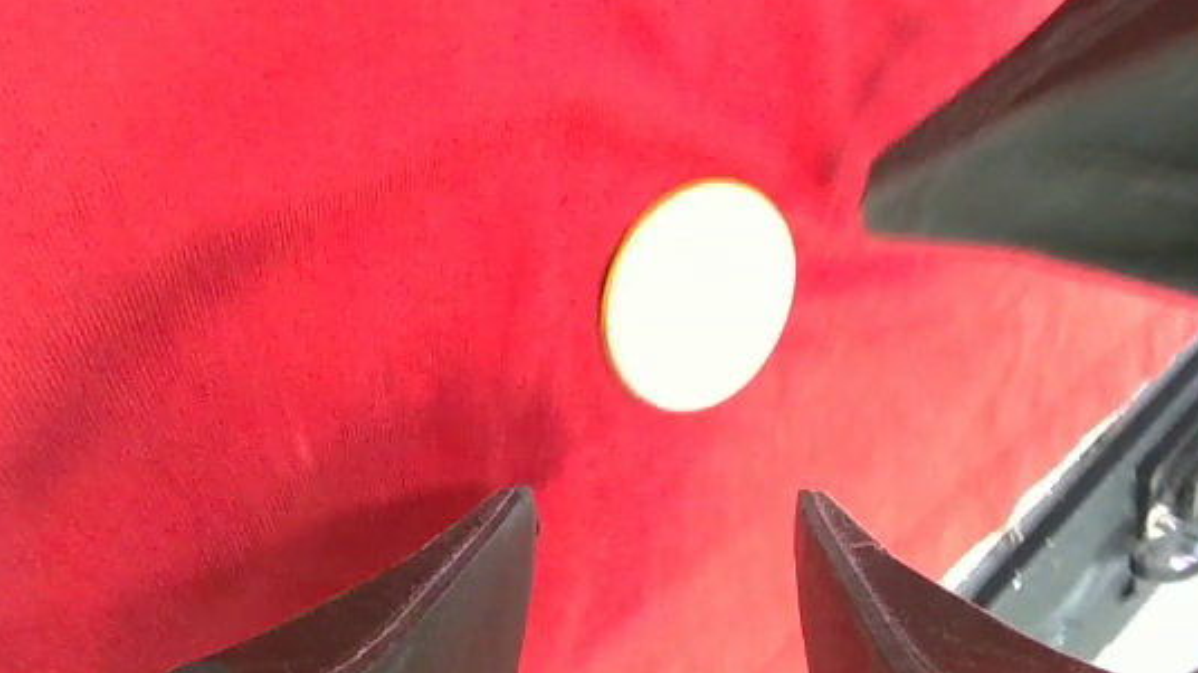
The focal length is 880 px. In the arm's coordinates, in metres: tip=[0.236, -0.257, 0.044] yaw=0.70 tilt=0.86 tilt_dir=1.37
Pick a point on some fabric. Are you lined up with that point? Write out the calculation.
Fabric: pixel (331, 119)
Where the gripper would land if lowered vertically: (574, 460)
Error right in the image ~ -0.037 m
Error up in the image ~ 0.065 m
Image right, in the arm's axes = (cos(yaw), sin(yaw)) = (cos(0.70), sin(0.70)) = (0.765, 0.644)
Image up, in the arm's axes = (-sin(yaw), cos(yaw)) = (-0.644, 0.765)
Move = error right * image right + error up * image up = -0.037 * (0.765, 0.644) + 0.065 * (-0.644, 0.765) = (-0.070, 0.026) m
Target = tip + move = (0.236, -0.257) + (-0.070, 0.026) = (0.166, -0.231) m
Distance to move = sqrt((-0.070)**2 + 0.026**2) = 0.075 m
Lined up (within 0.02 m)? 0.075 >= 0.02, so no
